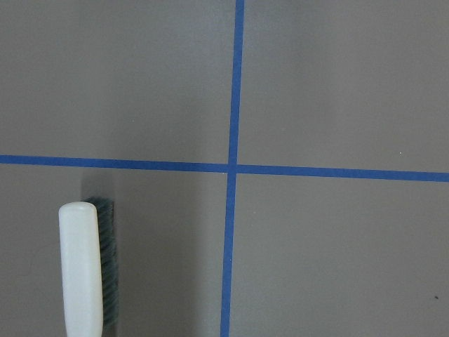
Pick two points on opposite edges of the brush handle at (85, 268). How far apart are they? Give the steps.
Physical span ≈ 3.7 cm
Edges: (61, 270), (100, 268)
Apparent span = √((100 - 61)² + (270 - 268)²) = 39 px
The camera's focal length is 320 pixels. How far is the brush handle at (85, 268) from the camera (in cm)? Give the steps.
Distance from the camera = focal length × physical span / apparent span = 320 × 3.7 / 39 = 30.4 cm
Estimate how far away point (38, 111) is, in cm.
37.5
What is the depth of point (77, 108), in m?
0.374
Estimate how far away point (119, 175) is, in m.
0.372
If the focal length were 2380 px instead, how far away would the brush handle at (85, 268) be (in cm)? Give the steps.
Distance from the camera = focal length × physical span / apparent span = 2380 × 3.7 / 39 = 225.8 cm
